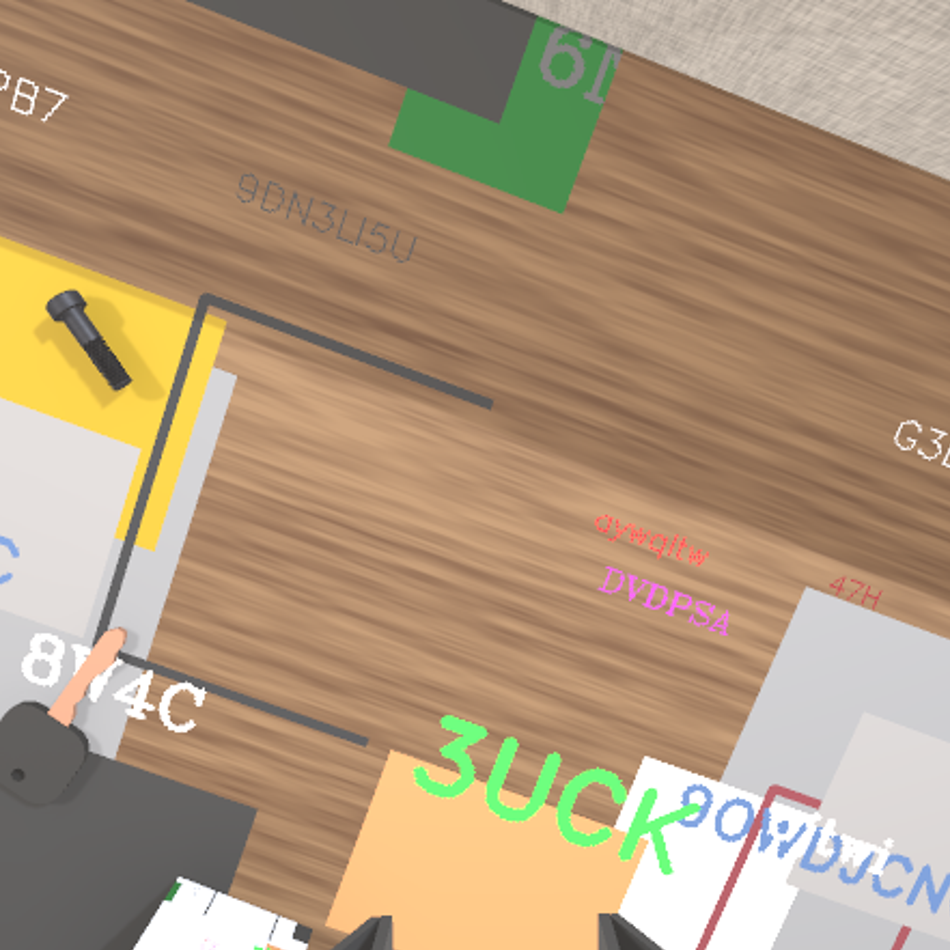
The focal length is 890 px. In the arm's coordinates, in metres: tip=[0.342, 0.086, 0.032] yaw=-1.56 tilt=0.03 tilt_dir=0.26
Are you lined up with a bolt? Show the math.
Bolt: pixel (87, 337)
Where the gripper would land: (495, 665)
Error right in the image ≈ -0.104 m
Error up in the image ≈ 0.092 m
Image right, in the arm's axes = (cos(yaw), sin(yaw)) = (cos(-1.56), sin(-1.56)) = (0.011, -1.000)
Image up, in the arm's axes = (-sin(yaw), cos(yaw)) = (1.000, 0.011)
Move = error right * image right + error up * image up = -0.104 * (0.011, -1.000) + 0.092 * (1.000, 0.011) = (0.091, 0.105) m
New position = tip + move = (0.342, 0.086) + (0.091, 0.105) = (0.433, 0.191) m
Distance to move = sqrt(0.091^2 + 0.105^2) = 0.139 m
Lined up (within 0.02 m)? 0.139 >= 0.02, so no
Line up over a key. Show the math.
Key: pixel (48, 733)
Where the gripper would land: (495, 665)
Error right in the image ≈ -0.126 m
Error up in the image ≈ -0.018 m
Image right, in the arm's axes = (cos(yaw), sin(yaw)) = (cos(-1.56), sin(-1.56)) = (0.011, -1.000)
Image up, in the arm's axes = (-sin(yaw), cos(yaw)) = (1.000, 0.011)
Move = error right * image right + error up * image up = -0.126 * (0.011, -1.000) + (-0.018) * (1.000, 0.011) = (-0.019, 0.126) m
New position = tip + move = (0.342, 0.086) + (-0.019, 0.126) = (0.323, 0.212) m
Distance to move = sqrt((-0.019)^2 + 0.126^2) = 0.127 m
Lined up before moving (within 0.02 m)? 0.127 >= 0.02, so no
